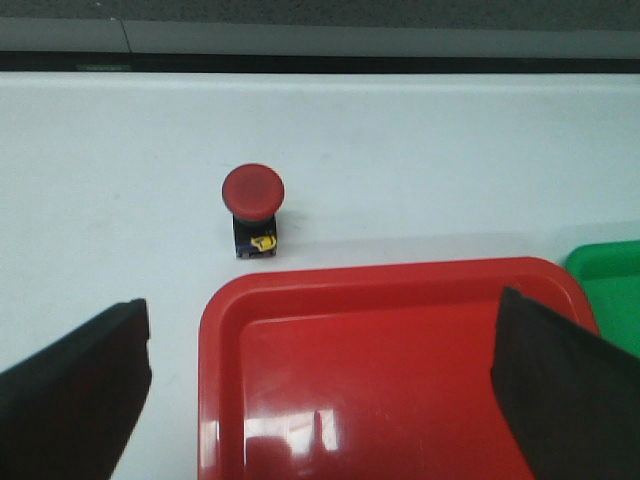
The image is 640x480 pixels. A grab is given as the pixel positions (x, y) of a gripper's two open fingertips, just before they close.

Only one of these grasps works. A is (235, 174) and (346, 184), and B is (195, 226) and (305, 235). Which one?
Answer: B

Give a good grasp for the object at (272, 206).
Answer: [[207, 210], [298, 212]]

